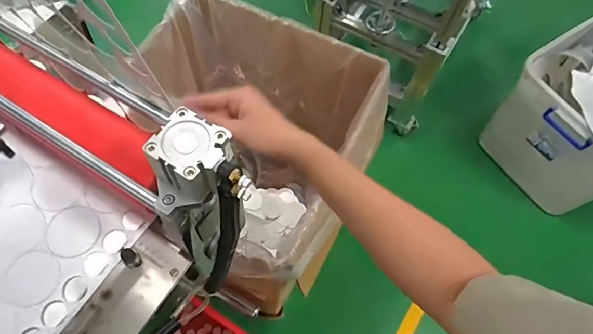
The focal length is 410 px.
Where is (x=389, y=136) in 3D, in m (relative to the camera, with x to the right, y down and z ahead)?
(0.399, -0.131, 1.872)

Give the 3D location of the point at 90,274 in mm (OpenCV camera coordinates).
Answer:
(-238, 124, 452)

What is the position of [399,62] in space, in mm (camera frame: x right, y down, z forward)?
(387, -398, 1650)

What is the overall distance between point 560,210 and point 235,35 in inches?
51.20

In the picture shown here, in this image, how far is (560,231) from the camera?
1.631m

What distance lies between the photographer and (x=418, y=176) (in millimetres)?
1872

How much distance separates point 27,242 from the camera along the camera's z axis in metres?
0.465

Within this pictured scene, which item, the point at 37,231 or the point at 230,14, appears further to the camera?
the point at 230,14

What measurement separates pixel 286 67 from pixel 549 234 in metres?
1.252

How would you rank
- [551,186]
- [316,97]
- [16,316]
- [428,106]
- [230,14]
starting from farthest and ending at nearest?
[428,106]
[551,186]
[316,97]
[230,14]
[16,316]

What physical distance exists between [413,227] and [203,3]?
854 mm

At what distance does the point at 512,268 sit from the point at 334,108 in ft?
3.954

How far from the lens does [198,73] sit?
1120 millimetres

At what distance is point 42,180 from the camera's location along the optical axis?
0.500 meters

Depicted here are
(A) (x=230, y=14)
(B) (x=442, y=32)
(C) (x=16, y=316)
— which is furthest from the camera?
(B) (x=442, y=32)

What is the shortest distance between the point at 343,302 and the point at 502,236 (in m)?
0.827

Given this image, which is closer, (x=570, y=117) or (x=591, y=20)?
(x=570, y=117)

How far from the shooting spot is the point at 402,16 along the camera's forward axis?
1.488 meters

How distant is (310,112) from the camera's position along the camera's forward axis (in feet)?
3.956

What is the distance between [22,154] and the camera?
508mm

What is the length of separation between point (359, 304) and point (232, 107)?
1103 millimetres

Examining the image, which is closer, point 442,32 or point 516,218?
point 442,32

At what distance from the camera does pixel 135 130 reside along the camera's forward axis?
1.527 ft
